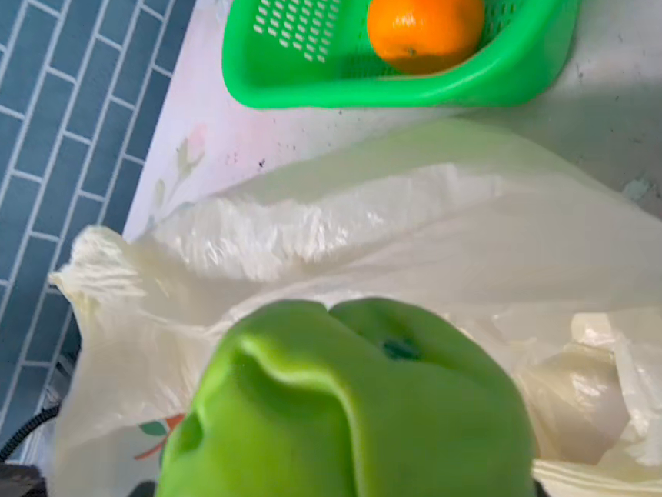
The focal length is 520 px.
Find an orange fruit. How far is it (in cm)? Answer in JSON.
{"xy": [424, 17], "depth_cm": 32.3}
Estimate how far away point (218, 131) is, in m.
0.573
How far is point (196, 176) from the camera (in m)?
0.580
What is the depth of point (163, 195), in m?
0.625
